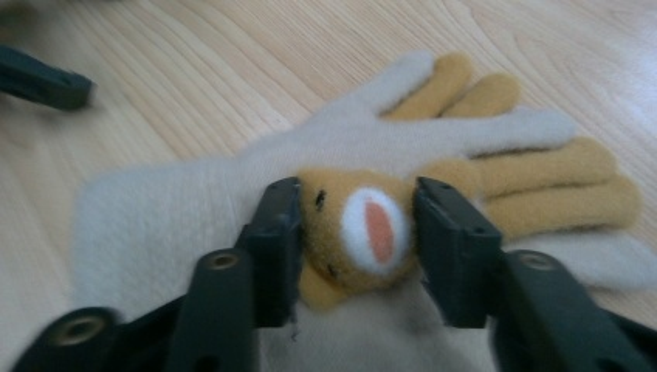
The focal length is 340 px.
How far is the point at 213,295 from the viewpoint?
0.06 m

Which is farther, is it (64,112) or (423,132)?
(64,112)

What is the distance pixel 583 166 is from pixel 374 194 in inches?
3.07

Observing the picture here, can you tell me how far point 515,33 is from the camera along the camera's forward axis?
0.598ft

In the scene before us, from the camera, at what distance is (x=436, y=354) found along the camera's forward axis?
3.96 inches

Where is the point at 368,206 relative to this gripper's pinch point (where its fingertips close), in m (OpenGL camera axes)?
(0.003, 0.002, 0.014)

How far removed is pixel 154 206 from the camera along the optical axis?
0.12 m

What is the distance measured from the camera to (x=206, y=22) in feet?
0.67

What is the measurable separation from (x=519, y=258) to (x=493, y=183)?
0.05 metres

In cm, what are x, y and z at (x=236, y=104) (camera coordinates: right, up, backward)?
(-4.8, 4.3, -17.6)

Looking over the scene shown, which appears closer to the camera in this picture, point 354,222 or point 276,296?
point 276,296

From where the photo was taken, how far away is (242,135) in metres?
0.17

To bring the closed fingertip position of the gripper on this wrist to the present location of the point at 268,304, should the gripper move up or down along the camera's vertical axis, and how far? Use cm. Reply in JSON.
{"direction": "down", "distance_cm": 1.8}

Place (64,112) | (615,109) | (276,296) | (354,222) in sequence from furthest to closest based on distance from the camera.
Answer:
(64,112) → (615,109) → (354,222) → (276,296)

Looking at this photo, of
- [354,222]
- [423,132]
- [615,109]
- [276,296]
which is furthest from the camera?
[615,109]

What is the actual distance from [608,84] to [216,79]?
0.20 metres

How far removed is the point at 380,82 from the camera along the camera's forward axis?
15.8 cm

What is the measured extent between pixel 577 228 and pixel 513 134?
4.0cm

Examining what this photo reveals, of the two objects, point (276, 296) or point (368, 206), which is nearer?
point (276, 296)

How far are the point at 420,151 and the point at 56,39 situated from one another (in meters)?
0.23

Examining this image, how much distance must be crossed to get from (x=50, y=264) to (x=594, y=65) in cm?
27.6

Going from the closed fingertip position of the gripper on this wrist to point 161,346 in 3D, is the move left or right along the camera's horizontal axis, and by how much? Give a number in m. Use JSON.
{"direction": "left", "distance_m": 0.039}

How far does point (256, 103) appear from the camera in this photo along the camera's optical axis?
17.5cm

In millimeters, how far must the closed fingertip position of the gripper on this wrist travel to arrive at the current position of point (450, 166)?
37

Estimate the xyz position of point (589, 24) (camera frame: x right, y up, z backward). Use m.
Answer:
(0.142, 0.088, -0.181)

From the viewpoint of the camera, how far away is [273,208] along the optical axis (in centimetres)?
8.6

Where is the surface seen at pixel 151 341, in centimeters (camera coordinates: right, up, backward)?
(-3.2, -2.8, -6.1)
